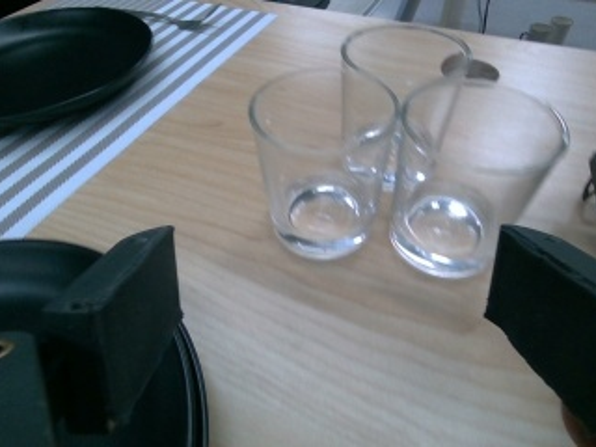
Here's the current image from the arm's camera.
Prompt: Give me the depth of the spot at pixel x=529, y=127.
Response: roughly 19.8 cm

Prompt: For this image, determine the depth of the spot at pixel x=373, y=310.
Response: roughly 21.6 cm

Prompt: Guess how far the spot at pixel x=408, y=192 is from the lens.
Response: roughly 19.9 cm

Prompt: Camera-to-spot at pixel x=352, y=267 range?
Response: roughly 23.5 cm

